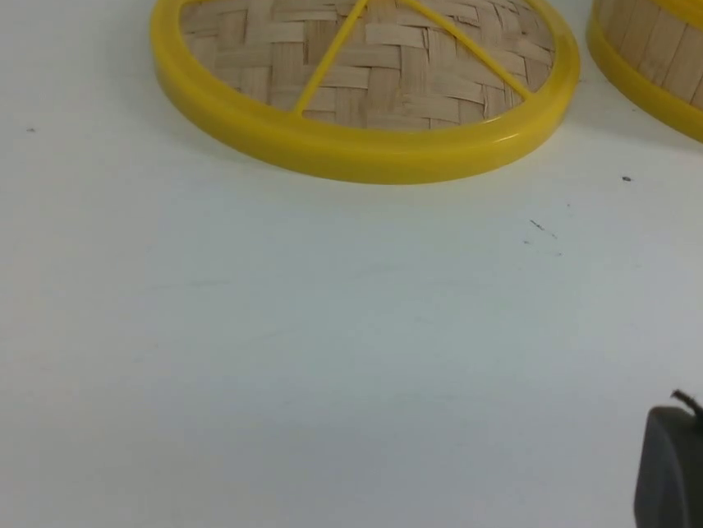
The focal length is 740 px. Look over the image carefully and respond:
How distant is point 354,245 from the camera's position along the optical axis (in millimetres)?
298

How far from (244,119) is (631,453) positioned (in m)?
0.21

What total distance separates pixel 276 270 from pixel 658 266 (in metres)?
0.16

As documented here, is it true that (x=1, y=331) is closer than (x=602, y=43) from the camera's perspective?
Yes

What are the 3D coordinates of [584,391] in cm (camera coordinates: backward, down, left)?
(-25.3, 4.5, -8.1)

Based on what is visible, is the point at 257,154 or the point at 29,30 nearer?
the point at 257,154

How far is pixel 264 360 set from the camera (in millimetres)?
255

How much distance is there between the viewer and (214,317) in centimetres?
26.7

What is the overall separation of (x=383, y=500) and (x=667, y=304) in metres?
0.14

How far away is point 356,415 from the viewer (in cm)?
24.1

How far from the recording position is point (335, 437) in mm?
235

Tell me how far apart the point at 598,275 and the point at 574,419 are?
2.89 inches

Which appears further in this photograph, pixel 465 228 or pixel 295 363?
pixel 465 228

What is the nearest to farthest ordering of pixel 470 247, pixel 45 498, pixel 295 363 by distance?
pixel 45 498
pixel 295 363
pixel 470 247

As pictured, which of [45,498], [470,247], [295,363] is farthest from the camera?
[470,247]

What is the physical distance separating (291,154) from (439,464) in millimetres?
154

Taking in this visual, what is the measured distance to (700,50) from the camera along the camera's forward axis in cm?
35.1

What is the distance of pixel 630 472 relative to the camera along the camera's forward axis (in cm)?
23.1

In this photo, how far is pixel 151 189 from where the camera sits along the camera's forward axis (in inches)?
12.39

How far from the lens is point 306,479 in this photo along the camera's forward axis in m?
0.22

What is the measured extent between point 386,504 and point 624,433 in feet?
0.28

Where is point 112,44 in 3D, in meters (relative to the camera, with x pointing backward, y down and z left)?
(-0.393, -0.112, 0.121)

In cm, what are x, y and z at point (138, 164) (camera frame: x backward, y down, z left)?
(-32.5, -4.2, 9.0)
